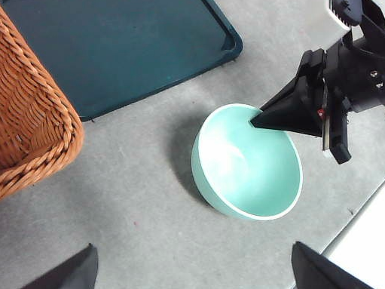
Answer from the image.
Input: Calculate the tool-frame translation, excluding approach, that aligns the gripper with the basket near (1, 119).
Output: 6.6 in left and 0.4 in up
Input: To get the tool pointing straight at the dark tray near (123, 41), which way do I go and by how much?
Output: 3.3 in left and 2.8 in up
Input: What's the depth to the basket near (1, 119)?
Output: 11.6 in
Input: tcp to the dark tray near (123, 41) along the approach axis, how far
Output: 12.2 in
